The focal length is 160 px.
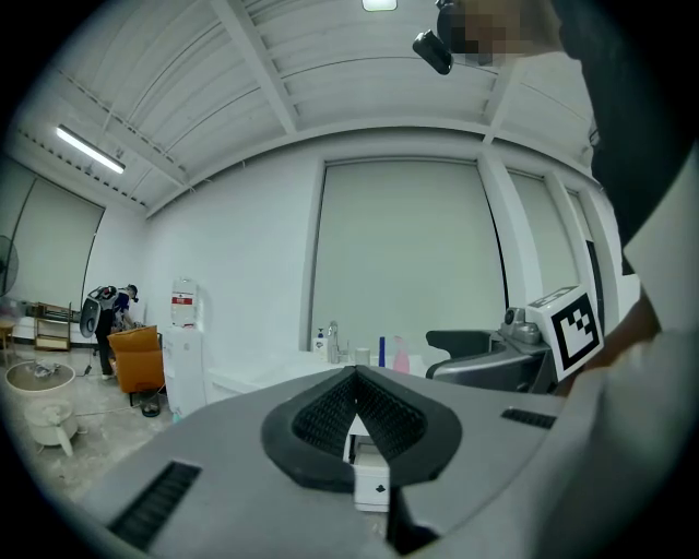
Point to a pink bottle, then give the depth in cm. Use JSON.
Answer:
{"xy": [401, 355], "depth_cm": 75.4}

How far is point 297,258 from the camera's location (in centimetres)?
110.7

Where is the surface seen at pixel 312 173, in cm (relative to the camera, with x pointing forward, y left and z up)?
(125.4, 32.7, 92.6)

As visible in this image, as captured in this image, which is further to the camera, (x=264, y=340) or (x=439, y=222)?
(x=439, y=222)

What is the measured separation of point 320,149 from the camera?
1306 mm

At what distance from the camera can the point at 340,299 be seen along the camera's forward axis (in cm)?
117.0

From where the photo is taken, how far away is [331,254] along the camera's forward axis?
4.097 ft

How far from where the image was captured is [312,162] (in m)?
1.29

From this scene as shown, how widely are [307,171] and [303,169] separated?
6.5 cm

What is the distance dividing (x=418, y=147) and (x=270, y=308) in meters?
1.83

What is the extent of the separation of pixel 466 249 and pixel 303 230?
1.23 m

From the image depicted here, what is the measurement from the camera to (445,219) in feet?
3.79

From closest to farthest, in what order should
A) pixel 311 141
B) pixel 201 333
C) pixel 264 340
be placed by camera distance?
1. pixel 264 340
2. pixel 201 333
3. pixel 311 141

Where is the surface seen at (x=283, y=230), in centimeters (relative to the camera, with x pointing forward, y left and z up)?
(117.7, 51.5, 37.8)

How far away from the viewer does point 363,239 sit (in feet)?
4.04

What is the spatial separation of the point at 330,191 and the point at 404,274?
980 mm

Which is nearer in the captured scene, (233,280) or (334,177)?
(233,280)

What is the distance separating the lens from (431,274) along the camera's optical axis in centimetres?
109.7
